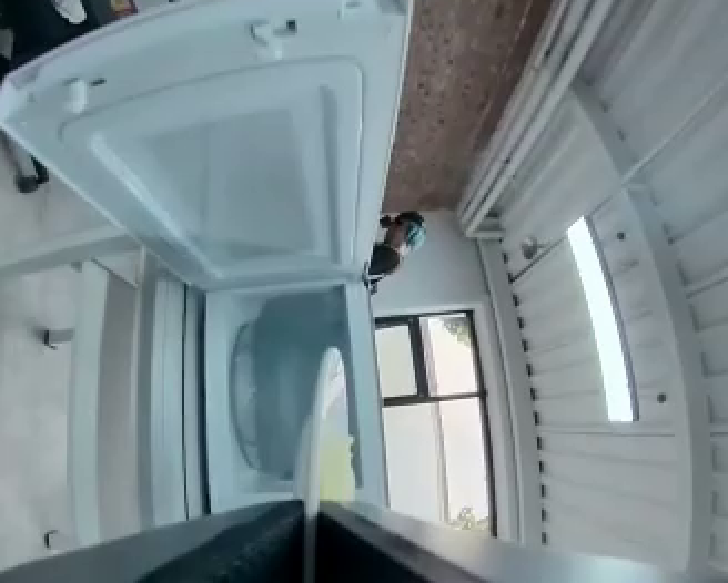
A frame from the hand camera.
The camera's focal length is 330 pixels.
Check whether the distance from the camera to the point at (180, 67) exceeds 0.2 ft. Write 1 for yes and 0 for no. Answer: 1
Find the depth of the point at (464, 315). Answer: The camera is 11.7 ft from the point at (464, 315).
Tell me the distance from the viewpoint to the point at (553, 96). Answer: Its depth is about 6.2 ft.
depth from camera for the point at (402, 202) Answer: Maybe 11.3 ft.
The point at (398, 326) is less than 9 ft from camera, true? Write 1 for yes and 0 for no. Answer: 0
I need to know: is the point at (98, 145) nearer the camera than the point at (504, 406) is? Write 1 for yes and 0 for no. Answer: 1
